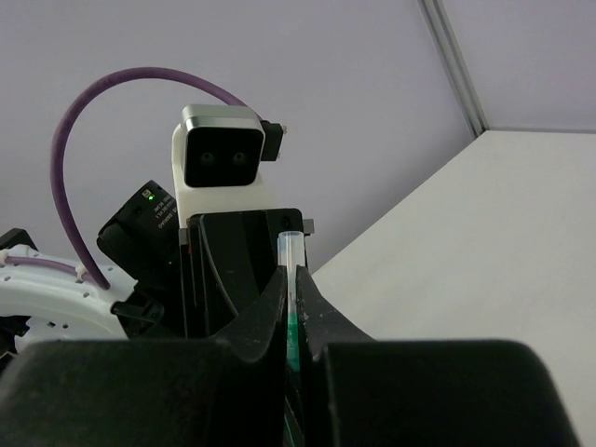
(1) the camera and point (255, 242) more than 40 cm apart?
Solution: no
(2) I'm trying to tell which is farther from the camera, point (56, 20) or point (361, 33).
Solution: point (361, 33)
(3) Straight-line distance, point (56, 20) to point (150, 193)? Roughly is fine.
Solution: 50 cm
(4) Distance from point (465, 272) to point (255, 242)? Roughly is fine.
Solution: 45 cm
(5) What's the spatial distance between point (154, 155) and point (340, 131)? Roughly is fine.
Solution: 37 cm
